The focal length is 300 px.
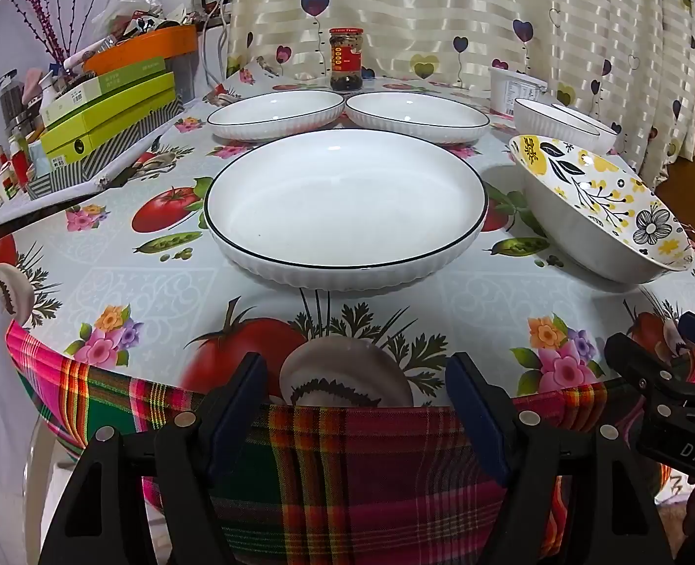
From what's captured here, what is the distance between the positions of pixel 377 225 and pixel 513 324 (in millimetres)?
101

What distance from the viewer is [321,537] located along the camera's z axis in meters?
0.097

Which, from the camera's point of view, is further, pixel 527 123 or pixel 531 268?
pixel 527 123

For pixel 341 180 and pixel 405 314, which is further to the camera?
pixel 341 180

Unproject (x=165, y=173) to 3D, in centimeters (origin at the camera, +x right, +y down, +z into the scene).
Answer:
(-20.2, -12.0, 27.4)

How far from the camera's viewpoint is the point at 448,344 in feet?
0.428

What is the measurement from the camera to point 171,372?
12.1 cm

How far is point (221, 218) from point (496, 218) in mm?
190

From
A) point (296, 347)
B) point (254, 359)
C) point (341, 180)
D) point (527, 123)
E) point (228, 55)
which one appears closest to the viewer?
point (254, 359)

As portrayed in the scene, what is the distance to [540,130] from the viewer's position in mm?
253

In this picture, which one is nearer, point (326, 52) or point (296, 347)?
point (296, 347)

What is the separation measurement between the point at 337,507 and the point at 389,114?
0.419 metres

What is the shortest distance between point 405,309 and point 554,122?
280 millimetres

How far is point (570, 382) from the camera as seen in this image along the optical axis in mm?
111

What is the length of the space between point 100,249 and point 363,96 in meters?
0.354

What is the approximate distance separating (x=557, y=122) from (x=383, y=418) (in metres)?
0.329

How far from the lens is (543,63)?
0.488 metres

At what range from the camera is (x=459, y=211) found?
0.182 metres

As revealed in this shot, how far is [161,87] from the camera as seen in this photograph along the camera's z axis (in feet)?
1.383

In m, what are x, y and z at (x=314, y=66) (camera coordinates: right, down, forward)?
(-0.084, -0.535, 0.605)

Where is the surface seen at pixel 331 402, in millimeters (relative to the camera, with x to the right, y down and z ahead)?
(-7, 48, 114)

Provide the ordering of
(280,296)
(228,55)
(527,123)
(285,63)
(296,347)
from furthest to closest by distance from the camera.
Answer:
(285,63), (228,55), (527,123), (280,296), (296,347)

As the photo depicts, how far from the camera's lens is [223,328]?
13.9cm
